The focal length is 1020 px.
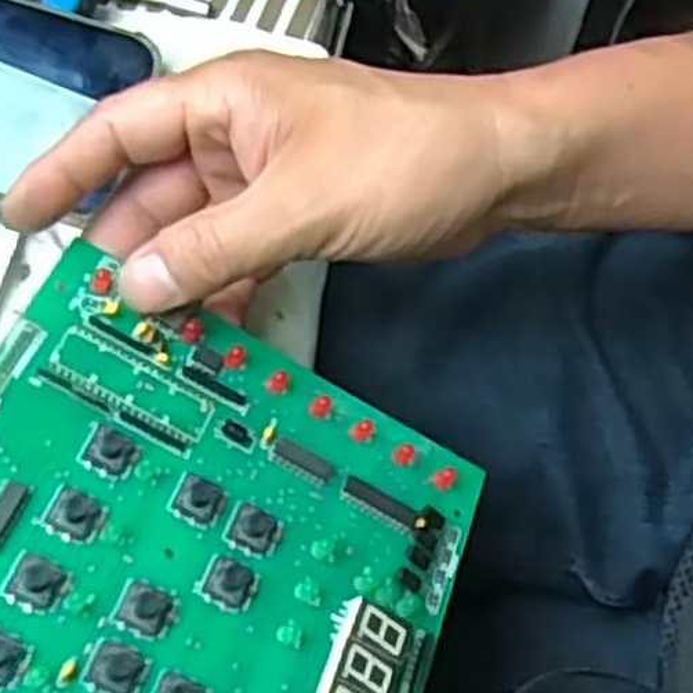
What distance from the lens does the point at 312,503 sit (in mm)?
322

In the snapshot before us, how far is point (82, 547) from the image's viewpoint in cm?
28.7

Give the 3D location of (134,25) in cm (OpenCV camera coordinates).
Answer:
(-9.0, -13.6, 42.7)

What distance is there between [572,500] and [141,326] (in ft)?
0.681

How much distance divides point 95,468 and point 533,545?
0.736ft

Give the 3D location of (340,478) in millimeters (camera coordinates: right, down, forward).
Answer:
(-2, 42, 329)

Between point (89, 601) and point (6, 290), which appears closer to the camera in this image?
point (89, 601)

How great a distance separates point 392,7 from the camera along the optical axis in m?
0.545

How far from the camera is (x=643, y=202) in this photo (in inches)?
13.34

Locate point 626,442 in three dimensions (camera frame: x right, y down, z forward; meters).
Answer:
(0.116, 0.040, 0.429)

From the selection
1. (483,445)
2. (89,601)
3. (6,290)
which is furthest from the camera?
(483,445)

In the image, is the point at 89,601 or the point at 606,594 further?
the point at 606,594

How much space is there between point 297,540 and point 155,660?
0.183 feet

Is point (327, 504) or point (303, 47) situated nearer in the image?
point (327, 504)

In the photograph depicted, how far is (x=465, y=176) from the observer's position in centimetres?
29.9

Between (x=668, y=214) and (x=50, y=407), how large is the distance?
211 millimetres

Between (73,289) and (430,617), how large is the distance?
0.151 meters

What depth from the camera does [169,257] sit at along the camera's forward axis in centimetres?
30.6

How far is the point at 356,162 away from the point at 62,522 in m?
0.131

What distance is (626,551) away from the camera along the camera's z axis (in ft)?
1.434

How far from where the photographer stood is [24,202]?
0.309 m

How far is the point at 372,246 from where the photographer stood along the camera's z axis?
30.0 cm

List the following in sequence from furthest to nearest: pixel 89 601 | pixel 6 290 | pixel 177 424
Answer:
pixel 6 290 > pixel 177 424 > pixel 89 601
